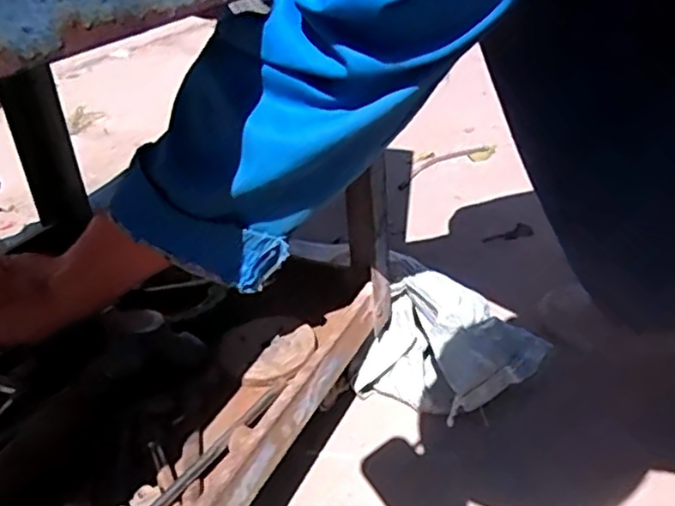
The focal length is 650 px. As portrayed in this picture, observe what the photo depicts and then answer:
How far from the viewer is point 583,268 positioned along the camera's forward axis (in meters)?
0.520

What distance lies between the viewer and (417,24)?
1.100 feet

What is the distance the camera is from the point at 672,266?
1.681ft

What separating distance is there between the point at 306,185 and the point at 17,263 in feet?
0.762

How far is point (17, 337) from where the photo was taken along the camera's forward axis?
0.457 m

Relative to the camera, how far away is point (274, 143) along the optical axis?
0.372 m

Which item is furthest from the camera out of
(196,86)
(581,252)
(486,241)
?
(486,241)

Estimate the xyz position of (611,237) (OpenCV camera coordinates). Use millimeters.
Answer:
(213, -12, 508)

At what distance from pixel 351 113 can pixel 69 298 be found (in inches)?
9.67

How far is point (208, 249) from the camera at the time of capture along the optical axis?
0.433 meters

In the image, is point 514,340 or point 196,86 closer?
point 196,86

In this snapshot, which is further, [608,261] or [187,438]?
[608,261]

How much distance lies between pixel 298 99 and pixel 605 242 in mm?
281

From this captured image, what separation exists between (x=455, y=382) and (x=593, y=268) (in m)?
0.144

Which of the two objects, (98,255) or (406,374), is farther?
(406,374)

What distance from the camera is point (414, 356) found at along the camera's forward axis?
602mm

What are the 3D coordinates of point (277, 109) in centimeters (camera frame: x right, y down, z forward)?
(-3.5, -8.2, 37.2)

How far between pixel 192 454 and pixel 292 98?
0.254 meters

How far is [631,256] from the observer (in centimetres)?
51.3

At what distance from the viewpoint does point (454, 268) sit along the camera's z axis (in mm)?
798

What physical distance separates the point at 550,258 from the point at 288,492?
42.4 centimetres

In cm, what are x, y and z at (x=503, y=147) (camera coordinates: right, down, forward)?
(26.1, -16.5, 102.3)

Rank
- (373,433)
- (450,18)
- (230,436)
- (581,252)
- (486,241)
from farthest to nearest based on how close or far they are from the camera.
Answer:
(486,241) → (373,433) → (581,252) → (230,436) → (450,18)
